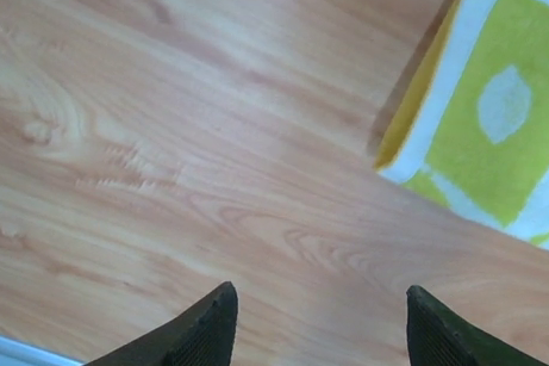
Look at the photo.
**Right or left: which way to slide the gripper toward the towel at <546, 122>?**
Right, I think.

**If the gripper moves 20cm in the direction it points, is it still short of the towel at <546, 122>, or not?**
No.

